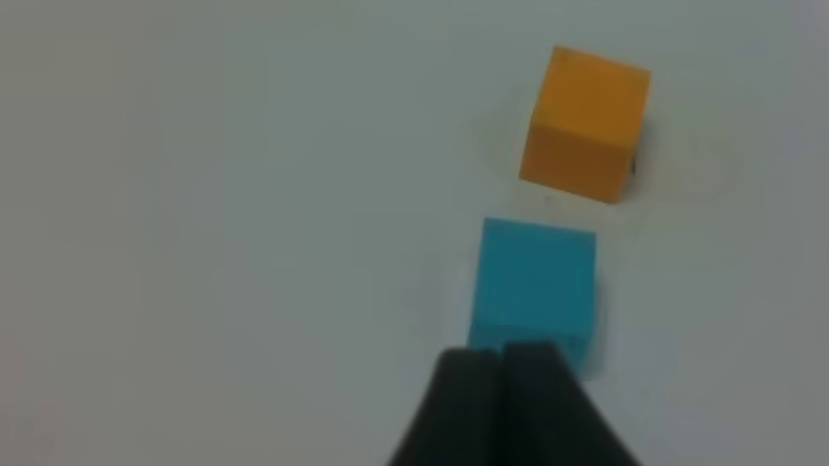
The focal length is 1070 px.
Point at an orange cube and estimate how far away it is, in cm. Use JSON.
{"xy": [586, 119], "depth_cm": 40.1}
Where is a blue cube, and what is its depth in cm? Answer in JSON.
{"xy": [535, 285], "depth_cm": 35.8}
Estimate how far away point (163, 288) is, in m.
0.386
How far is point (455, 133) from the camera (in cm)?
44.0
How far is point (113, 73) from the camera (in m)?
0.444
